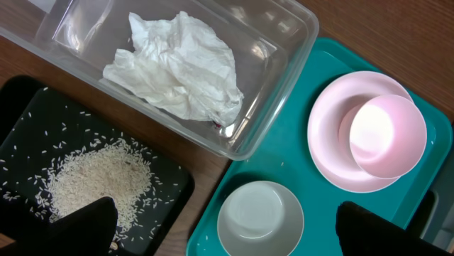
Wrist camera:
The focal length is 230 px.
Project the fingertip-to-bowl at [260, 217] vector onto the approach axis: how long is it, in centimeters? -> 18.9 centimetres
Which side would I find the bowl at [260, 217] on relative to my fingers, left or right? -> right
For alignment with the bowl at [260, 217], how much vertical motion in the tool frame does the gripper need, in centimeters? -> down: 20.9 centimetres
